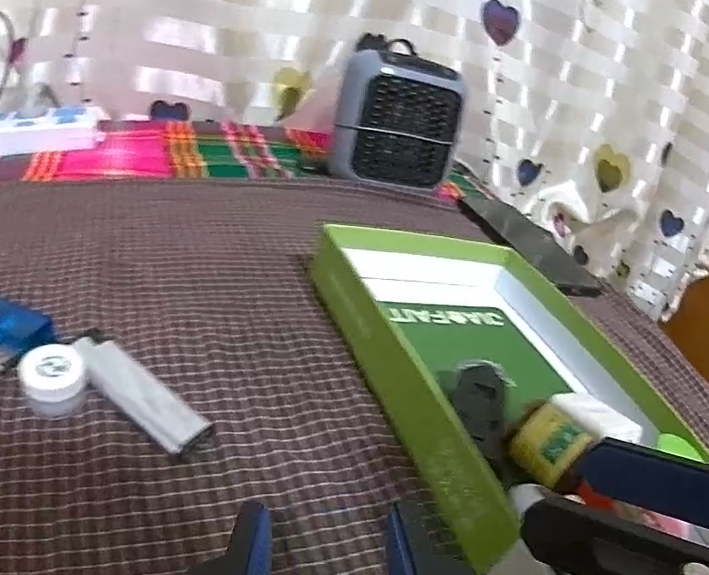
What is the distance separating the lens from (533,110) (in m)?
0.68

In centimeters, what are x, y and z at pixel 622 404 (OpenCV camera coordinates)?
(15.4, 6.1, 26.9)

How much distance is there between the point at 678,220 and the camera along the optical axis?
80.2 centimetres

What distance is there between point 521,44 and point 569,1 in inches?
3.79

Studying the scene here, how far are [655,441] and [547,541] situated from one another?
0.574ft

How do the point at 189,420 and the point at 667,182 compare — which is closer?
the point at 189,420

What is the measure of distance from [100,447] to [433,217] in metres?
0.36

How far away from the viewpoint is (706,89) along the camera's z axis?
0.69 m

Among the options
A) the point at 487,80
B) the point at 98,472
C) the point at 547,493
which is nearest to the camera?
the point at 98,472

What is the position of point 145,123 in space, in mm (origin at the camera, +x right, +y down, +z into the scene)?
(-224, -188, 531)

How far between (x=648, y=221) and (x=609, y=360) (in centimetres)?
67.1

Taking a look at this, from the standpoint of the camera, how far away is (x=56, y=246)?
0.930ft

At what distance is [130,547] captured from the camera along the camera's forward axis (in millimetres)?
146

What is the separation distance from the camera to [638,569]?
0.305ft

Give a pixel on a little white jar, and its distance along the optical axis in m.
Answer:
(52, 378), 0.175 m

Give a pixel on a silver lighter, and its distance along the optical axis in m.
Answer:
[146, 395], 0.193 m

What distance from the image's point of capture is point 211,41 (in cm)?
51.6

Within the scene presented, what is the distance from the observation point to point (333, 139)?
0.46 metres

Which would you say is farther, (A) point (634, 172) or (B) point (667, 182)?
(B) point (667, 182)
